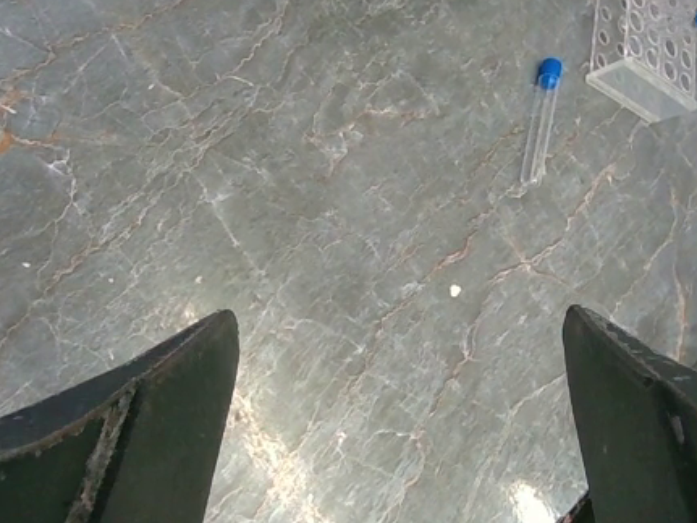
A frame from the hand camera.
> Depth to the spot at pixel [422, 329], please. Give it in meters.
approximately 0.324 meters
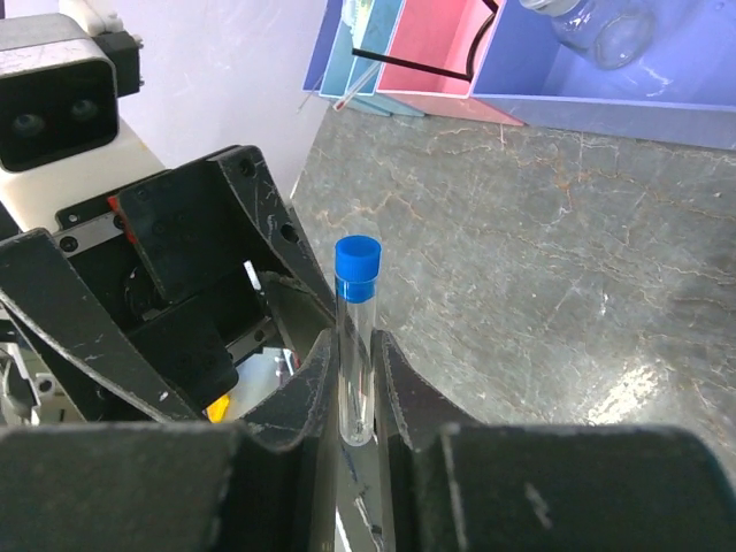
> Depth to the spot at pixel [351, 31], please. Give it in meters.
approximately 0.548 meters
